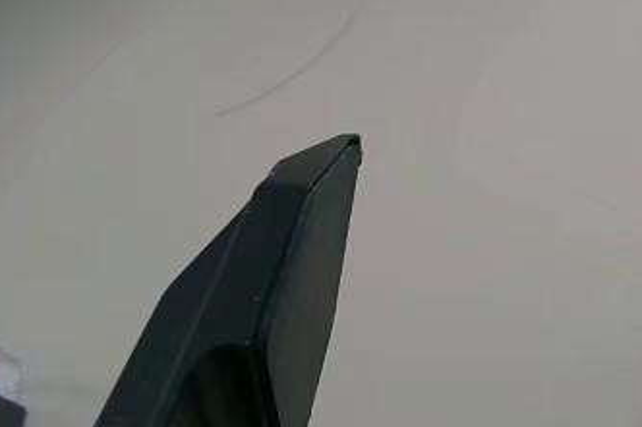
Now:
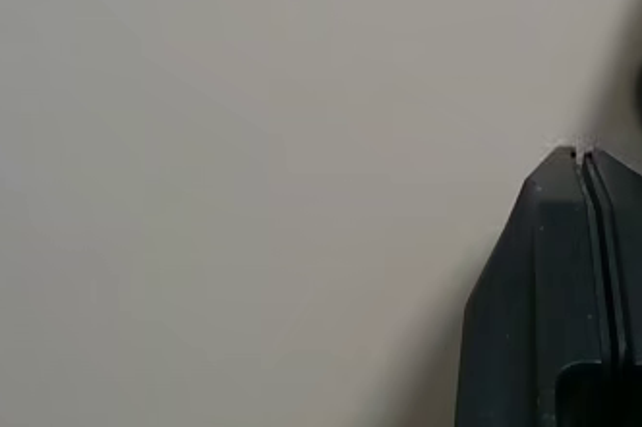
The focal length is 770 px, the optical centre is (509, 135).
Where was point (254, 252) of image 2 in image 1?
out of view
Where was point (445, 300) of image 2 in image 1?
out of view
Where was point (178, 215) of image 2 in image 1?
out of view
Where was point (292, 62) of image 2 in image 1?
out of view
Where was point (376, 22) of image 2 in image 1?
out of view
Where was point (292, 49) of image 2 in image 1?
out of view
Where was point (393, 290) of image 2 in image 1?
out of view
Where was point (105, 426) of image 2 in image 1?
out of view
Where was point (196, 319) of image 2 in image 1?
out of view
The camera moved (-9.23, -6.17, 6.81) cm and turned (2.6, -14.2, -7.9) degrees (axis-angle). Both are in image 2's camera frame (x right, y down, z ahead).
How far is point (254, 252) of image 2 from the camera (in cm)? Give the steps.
Same point in image 1: out of view, so can't triangulate
Estimated depth ≈ 13.5 cm
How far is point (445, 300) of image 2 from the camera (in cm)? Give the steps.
Same point in image 1: out of view, so can't triangulate
Estimated depth ≈ 12.8 cm
